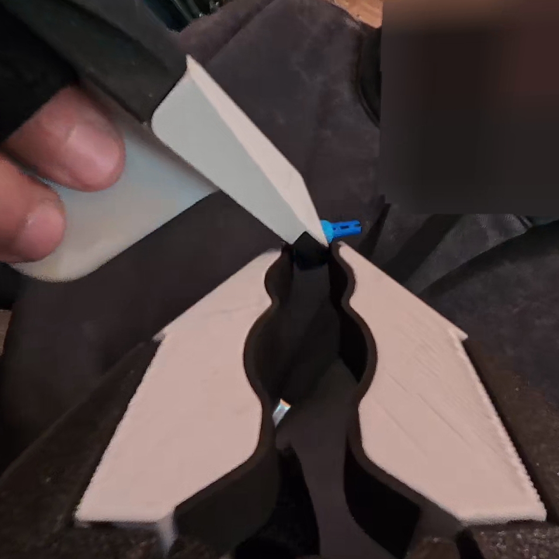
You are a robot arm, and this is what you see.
From where the picture was taken, the spot at column 209, row 128 is about 97 mm away.
The spot at column 209, row 128 and the blue pin at pixel column 340, row 227 sit about 69 mm from each other.
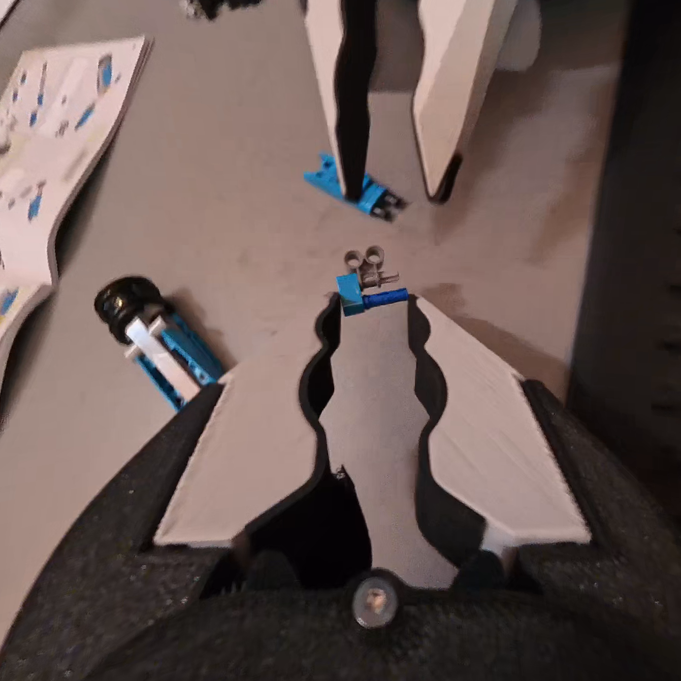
From where the picture was taken, the open instruction booklet at pixel column 26, row 166 is about 296 mm away.
The open instruction booklet at pixel column 26, row 166 and the grey table at pixel column 221, row 177 sit about 149 mm from each other.
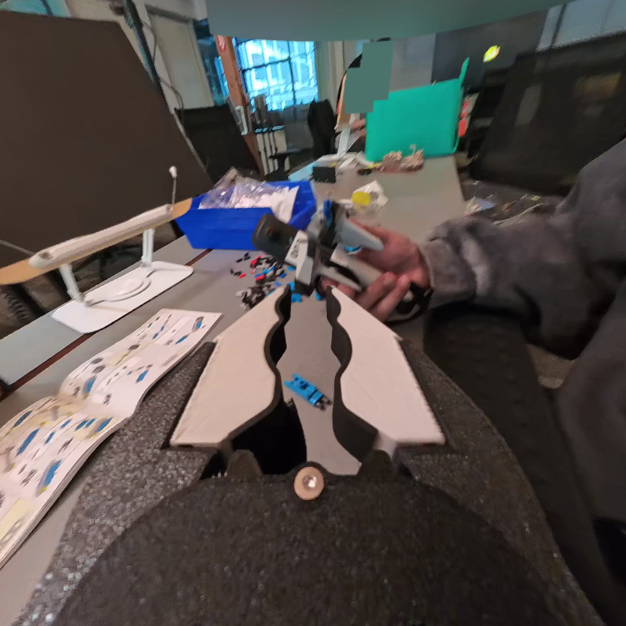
From where the picture was taken, the white lamp stand at pixel column 118, row 298 is about 503 mm away.
The green board at pixel column 413, row 121 and the grey table at pixel column 423, row 189 sit about 555 mm from each other.
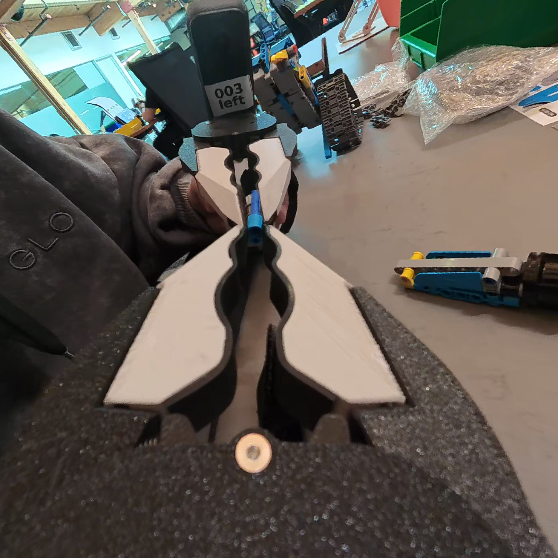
From where the picture was taken, the spot at column 359, row 198 is about 329 mm away.
The wheel at pixel column 556, row 283 and the tracked model at pixel column 318, row 100 sit about 374 mm from each other.
